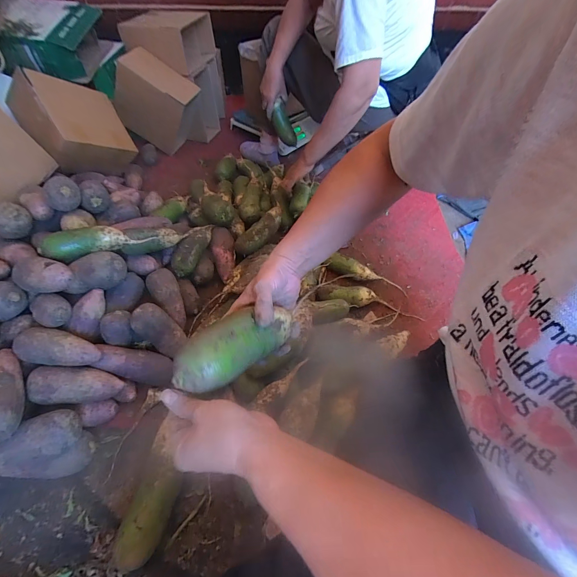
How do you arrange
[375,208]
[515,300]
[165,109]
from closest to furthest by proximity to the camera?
[515,300] → [375,208] → [165,109]

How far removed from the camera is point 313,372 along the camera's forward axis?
62.1 centimetres

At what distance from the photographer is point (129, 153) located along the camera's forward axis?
1.03 metres

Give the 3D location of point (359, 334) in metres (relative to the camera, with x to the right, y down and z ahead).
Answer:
(0.154, 0.100, 0.663)

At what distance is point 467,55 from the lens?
0.22 meters

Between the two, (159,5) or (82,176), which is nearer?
(82,176)

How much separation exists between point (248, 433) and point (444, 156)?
11.25 inches

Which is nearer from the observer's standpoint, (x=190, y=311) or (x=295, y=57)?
(x=190, y=311)

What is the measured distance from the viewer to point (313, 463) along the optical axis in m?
0.22

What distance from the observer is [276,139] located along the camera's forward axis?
3.875 feet

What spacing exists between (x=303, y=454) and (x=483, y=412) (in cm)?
14.3

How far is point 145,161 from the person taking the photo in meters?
1.17

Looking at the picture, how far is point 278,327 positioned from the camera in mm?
351

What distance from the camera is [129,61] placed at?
1.02 metres

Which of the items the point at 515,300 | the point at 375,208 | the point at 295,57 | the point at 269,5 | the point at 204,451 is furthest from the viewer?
the point at 269,5

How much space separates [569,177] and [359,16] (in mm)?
716

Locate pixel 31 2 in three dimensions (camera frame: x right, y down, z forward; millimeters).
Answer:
(-944, -1050, 1097)

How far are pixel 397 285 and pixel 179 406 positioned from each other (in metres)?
0.74

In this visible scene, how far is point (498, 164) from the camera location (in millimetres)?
217

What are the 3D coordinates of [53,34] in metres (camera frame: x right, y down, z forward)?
(-0.775, -0.835, 0.986)

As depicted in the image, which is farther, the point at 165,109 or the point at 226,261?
the point at 165,109

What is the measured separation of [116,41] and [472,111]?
1606 mm

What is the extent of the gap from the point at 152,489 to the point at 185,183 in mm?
1092
